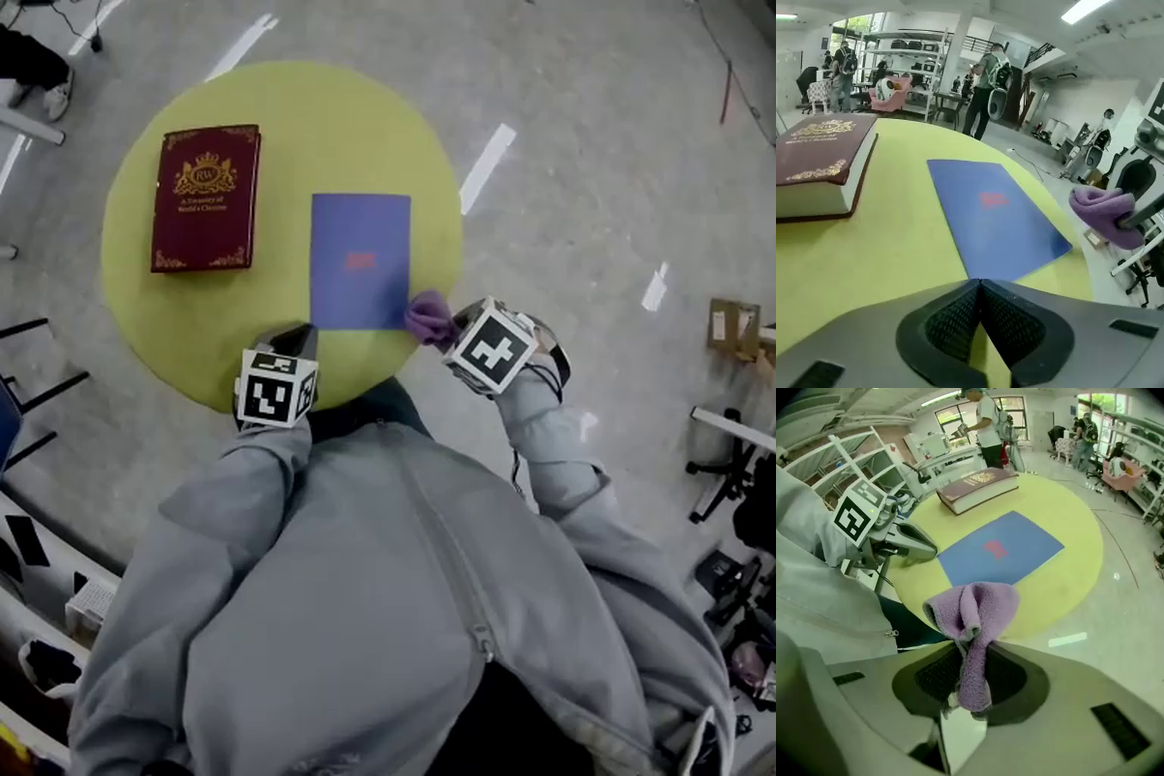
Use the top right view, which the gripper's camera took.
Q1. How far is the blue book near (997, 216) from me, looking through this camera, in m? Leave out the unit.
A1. 0.217

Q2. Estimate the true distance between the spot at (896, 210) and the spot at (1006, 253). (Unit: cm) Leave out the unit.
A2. 15.1

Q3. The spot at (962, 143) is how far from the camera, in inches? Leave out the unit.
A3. 16.3

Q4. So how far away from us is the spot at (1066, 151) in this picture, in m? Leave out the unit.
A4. 3.632

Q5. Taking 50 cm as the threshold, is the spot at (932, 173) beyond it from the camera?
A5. no

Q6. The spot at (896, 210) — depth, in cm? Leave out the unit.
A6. 17.7

